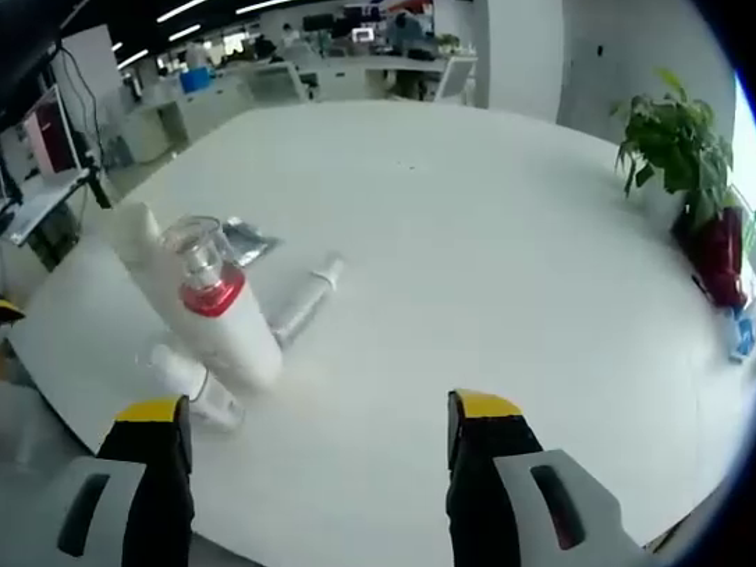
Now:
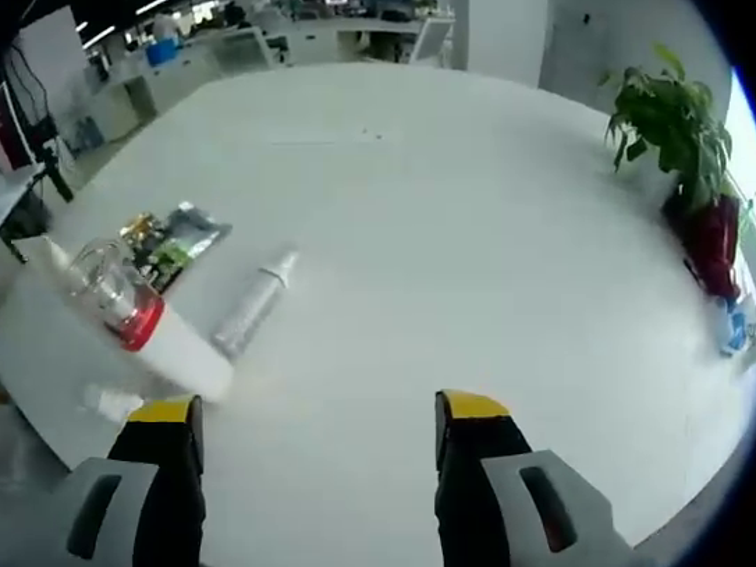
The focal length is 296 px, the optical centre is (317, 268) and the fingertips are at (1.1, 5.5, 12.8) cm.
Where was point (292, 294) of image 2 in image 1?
[338, 298]
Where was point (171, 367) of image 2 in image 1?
[239, 342]
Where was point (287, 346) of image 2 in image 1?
[334, 341]
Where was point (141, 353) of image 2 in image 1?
[217, 320]
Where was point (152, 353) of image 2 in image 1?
[226, 324]
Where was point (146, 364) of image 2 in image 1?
[217, 336]
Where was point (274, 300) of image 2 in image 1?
[322, 302]
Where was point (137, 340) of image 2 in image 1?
[217, 307]
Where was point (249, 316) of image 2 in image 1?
[301, 313]
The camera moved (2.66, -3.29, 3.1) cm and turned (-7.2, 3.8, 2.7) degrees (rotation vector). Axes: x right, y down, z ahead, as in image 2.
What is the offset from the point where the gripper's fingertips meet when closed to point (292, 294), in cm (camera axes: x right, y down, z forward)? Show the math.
In image 1: (338, 298)
Lens distortion: small
With the camera's turn undone = (338, 298) rotated by (7.2, -3.8, -2.7) degrees = (319, 260)
Shift in y = 260 − 294 = -34 px
Pixels from centre = 260 − 268 = -8 px
Depth = (focal length × move down − pixels from centre × move ahead) / shift = (296 × (-3.29) − (-8) × 3.1) / (-34) = (-973.84 − (-24.8)) / (-34) = -949.04 / (-34) = 27.9 cm
Right of the camera = (x − centre x) × depth / focal length = (292 − 317) × 27.9 / 296 = -2.4 cm
Down from the camera = (y − centre y) × depth / focal length = (294 − 268) × 27.9 / 296 = 2.5 cm
From the fingertips = (right, down, depth) − fingertips = (-2.4, 2.5, 27.9) − (1.1, 5.5, 12.8) = (-3.5, -3.0, 15.1) cm
Between the fingers? no
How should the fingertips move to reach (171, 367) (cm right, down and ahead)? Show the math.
In image 1: (239, 342)
Lens distortion: too large to triangulate
Depth by eye ≈ 16.2 cm
Right of the camera ≈ -9.1 cm
Down from the camera ≈ 6.2 cm
From the fingertips = (right, down, depth) − fingertips = (-9.1, 6.2, 16.2) − (1.1, 5.5, 12.8) = (-10.2, 0.7, 3.4) cm
Between the fingers? no
